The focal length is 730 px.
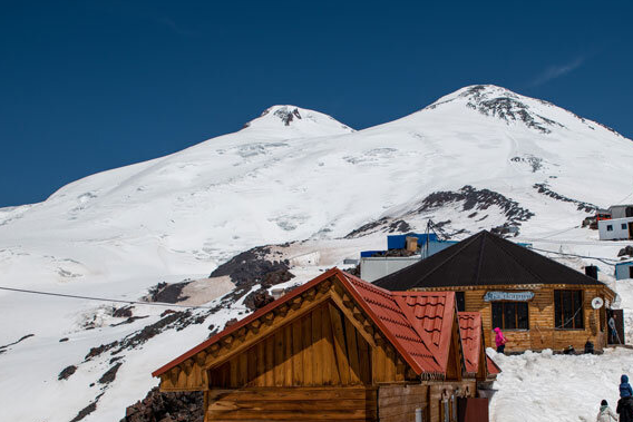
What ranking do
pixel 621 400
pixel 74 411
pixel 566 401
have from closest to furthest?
pixel 621 400
pixel 566 401
pixel 74 411

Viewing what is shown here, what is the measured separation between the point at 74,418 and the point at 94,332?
20.2m

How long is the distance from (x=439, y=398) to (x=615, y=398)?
9546mm

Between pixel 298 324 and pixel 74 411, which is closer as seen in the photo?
pixel 298 324

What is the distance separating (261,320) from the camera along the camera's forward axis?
1113cm

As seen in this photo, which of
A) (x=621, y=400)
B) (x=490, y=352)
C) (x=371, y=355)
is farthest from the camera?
(x=490, y=352)

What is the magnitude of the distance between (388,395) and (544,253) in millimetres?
49161

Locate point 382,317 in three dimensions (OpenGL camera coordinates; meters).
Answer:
(1.01, -1.63, -10.91)

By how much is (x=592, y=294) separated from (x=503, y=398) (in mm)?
11326

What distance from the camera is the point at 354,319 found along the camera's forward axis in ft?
35.1

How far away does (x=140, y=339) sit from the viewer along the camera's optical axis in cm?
4533

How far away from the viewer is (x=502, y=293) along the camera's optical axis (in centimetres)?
2936

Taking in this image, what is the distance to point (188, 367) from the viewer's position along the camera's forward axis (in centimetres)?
1134

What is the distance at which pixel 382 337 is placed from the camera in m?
10.5

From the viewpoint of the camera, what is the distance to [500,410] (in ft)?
61.1

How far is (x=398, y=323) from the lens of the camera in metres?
11.7

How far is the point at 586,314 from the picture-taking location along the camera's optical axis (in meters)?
29.0

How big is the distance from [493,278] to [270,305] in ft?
66.9

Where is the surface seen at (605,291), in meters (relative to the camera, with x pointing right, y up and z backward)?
(12.22, -3.41, -29.75)

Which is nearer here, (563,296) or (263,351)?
(263,351)

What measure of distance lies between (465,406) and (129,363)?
27.7m

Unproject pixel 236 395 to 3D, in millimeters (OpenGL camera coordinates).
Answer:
(-1177, -2773, -10924)

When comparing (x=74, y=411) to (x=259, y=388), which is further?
(x=74, y=411)
